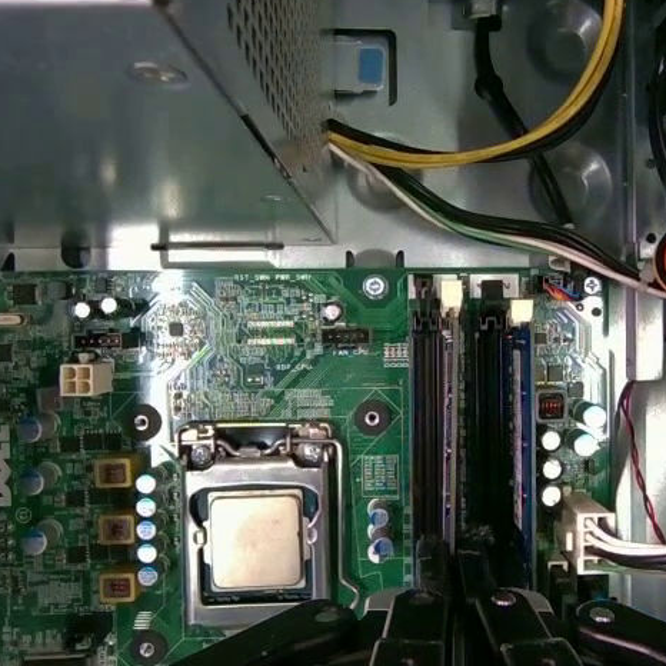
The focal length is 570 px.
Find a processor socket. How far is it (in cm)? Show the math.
Position in the image: (256, 529)
Opposite edges: (252, 492), (254, 591)
Apparent span = sqrt((254 - 252)^2 + (591 - 492)^2) = 99 px
Physical span ≈ 3.3 cm
Distance from the camera = focal length * physical span / apparent span = 570 * 3.3 / 99 = 19.0 cm
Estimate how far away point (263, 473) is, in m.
0.182
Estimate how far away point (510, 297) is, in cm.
18.4
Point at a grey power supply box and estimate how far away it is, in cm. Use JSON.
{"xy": [136, 109], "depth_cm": 6.8}
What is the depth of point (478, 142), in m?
0.200
